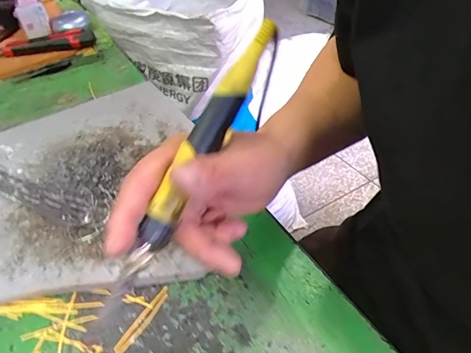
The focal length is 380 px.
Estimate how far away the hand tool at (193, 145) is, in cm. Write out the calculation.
Edges: (276, 27), (126, 275)
Actual span across the view ≈ 15.9 cm
Span in the image = √((276 - 126)² + (275 - 27)²) = 290 px
Distance = focal length × actual span / span in the image = 380 × 15.9 / 290 = 20.8 cm
